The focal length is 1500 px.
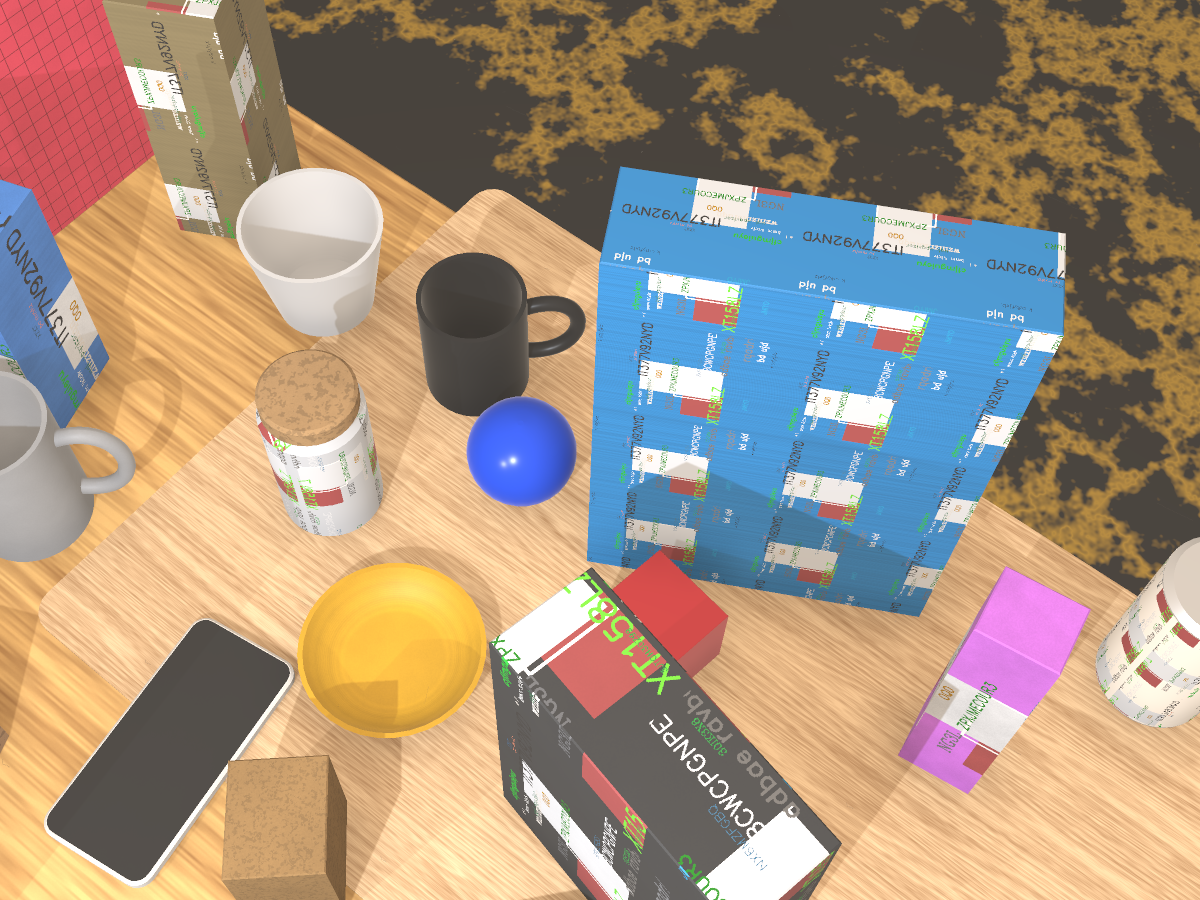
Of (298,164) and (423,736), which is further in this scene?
(298,164)

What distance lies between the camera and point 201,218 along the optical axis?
1.015 meters

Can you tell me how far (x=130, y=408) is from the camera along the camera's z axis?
0.959 meters

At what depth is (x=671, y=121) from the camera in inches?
75.63

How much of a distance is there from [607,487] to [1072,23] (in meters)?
1.483

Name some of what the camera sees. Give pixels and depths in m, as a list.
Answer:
- cup (314, 244): 1.005 m

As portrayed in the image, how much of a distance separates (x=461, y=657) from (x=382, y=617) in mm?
55

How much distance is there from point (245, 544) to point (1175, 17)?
1.636m

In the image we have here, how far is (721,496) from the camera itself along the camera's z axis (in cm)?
81.3

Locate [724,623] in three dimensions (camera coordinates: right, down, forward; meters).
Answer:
(0.070, 0.097, 0.841)

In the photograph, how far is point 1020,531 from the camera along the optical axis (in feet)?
3.050

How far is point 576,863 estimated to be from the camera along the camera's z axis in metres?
0.775

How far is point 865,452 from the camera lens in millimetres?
750

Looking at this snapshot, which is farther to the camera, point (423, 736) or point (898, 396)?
point (423, 736)

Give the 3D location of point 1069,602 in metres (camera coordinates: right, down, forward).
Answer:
(0.221, 0.072, 0.707)

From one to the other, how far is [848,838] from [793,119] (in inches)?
50.19

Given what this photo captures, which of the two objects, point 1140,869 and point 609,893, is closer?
point 609,893

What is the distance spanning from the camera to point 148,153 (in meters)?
1.149
